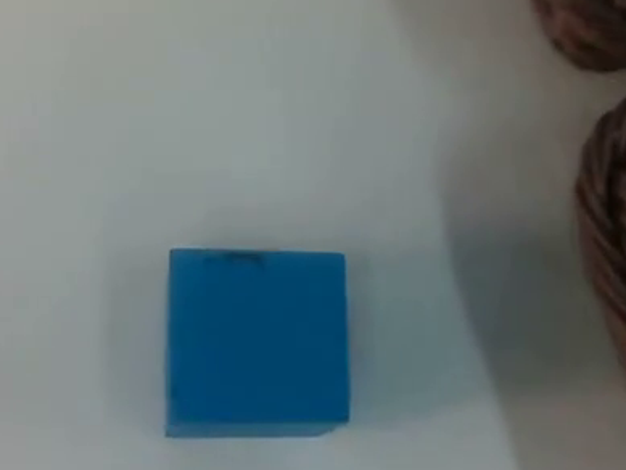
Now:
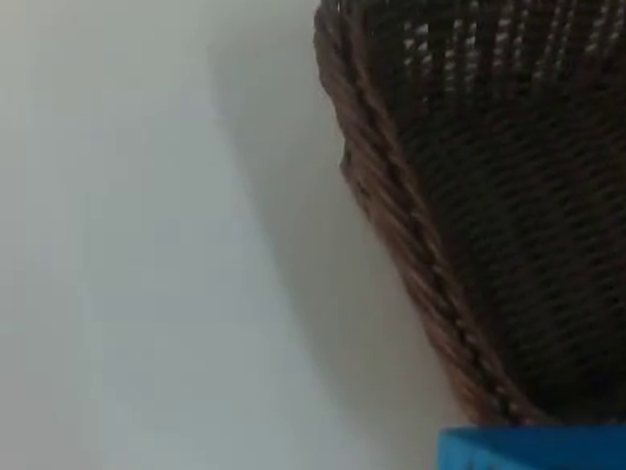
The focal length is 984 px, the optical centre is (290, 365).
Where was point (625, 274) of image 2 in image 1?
out of view
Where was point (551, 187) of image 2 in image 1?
out of view
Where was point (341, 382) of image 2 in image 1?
[422, 8]
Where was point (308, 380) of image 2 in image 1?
[385, 6]
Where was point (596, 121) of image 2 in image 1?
out of view
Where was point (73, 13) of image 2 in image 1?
out of view
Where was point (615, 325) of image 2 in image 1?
out of view
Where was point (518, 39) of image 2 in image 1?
out of view
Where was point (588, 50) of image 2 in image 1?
out of view
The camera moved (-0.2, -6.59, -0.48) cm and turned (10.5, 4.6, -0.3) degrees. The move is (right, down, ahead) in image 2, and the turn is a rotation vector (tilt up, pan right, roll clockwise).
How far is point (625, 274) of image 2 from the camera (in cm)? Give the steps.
Same point in image 1: out of view, so can't triangulate
Depth by eye ≈ 39.5 cm
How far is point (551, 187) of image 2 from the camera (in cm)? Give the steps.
Same point in image 1: out of view, so can't triangulate
Depth by eye ≈ 40.2 cm
